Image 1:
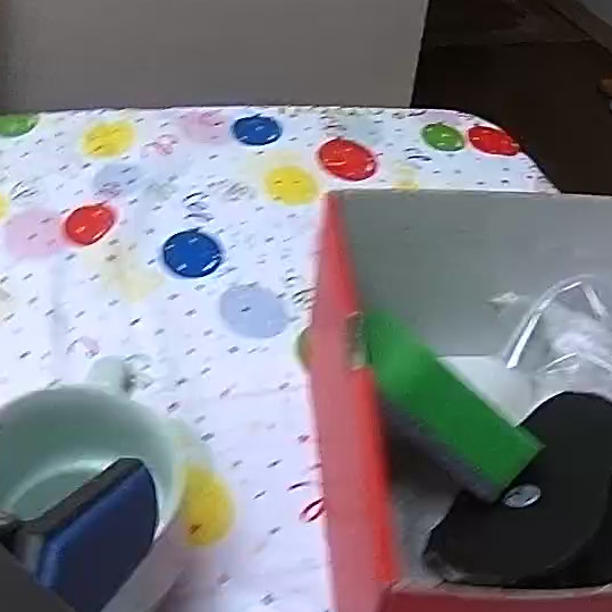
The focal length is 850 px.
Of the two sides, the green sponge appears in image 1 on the right.
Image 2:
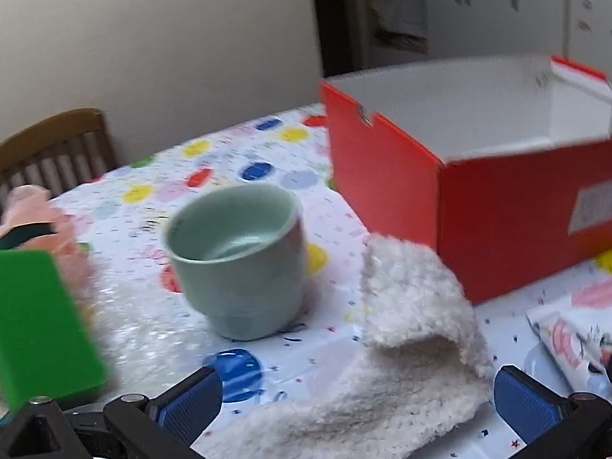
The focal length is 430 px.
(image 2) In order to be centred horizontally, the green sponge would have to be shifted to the right.
